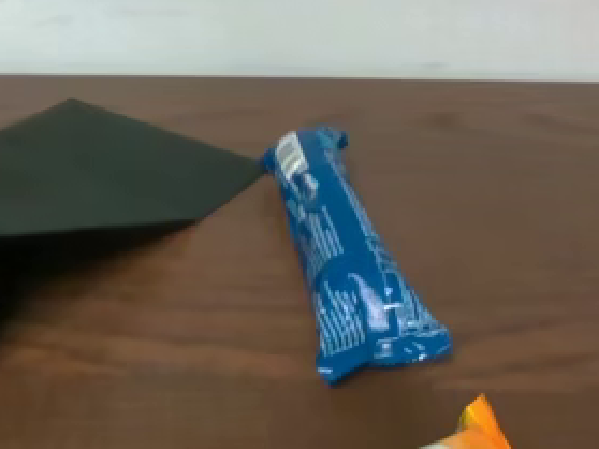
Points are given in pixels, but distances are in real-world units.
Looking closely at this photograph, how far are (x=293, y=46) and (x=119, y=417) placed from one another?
39.6 centimetres

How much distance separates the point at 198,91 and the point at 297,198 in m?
0.237

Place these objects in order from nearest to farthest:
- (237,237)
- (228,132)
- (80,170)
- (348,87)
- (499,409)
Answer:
(499,409)
(237,237)
(80,170)
(228,132)
(348,87)

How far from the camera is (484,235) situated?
41.0 cm

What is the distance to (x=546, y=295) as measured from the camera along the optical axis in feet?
1.203

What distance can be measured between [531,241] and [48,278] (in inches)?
10.67

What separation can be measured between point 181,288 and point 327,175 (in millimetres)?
98

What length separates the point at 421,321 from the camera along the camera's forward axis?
0.307 metres

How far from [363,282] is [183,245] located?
124mm

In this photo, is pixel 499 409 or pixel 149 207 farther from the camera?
pixel 149 207

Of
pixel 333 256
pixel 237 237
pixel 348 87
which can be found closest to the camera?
pixel 333 256

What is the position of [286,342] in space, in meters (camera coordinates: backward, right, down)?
(-0.332, -0.007, 0.056)

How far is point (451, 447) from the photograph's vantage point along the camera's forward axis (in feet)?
0.844

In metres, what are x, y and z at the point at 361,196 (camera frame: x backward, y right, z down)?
(-0.444, 0.039, -0.018)

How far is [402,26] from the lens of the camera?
590mm

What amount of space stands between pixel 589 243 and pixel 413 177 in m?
0.116

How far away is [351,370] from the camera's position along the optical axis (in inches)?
12.02

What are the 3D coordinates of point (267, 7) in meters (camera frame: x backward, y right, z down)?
(-0.583, -0.028, -0.182)

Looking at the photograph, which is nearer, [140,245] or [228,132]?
[140,245]

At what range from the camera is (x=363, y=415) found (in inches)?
11.71

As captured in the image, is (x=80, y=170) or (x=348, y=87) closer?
(x=80, y=170)

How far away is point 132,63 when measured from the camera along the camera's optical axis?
0.614 m

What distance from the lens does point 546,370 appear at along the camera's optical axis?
1.059ft
